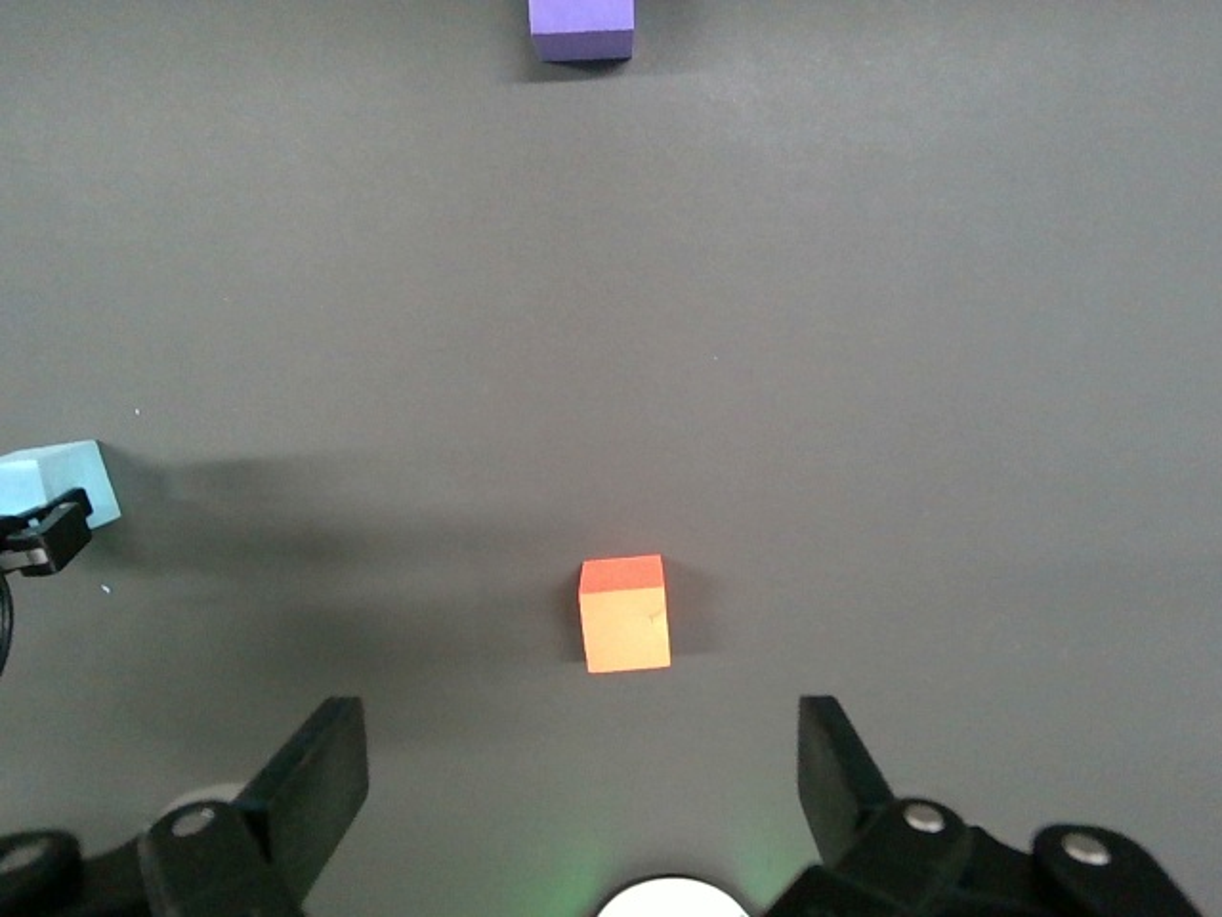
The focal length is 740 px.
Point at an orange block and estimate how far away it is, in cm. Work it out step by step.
Position in the image: (625, 618)
Edge pixels: (619, 556), (628, 671)
Apparent size = sqrt((628 - 619)^2 + (671 - 556)^2) = 115 px
Physical size ≈ 8.3 cm
Depth = focal length * physical size / apparent size = 740 * 8.3 / 115 = 53.4 cm
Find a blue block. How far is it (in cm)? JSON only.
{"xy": [63, 482], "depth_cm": 50.5}
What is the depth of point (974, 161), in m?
0.490
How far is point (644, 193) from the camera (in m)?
0.497
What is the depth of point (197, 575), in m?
0.571
